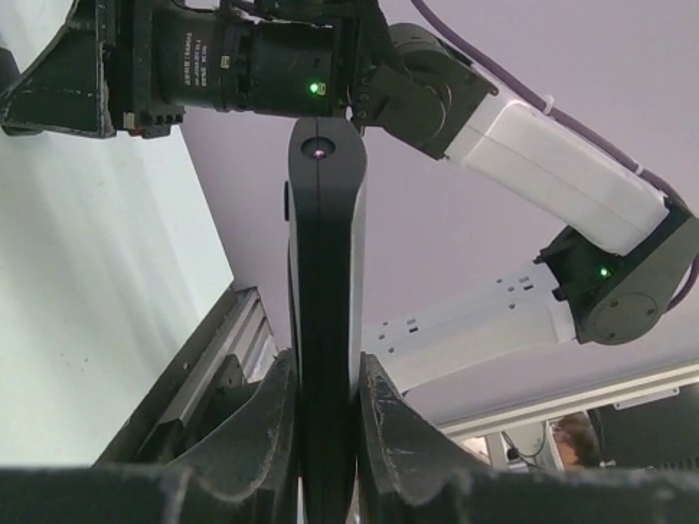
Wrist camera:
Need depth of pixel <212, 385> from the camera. around 21.5 inches
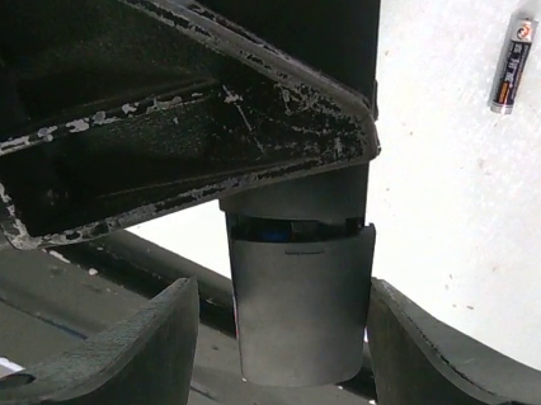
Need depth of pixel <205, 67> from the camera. around 4.1 inches
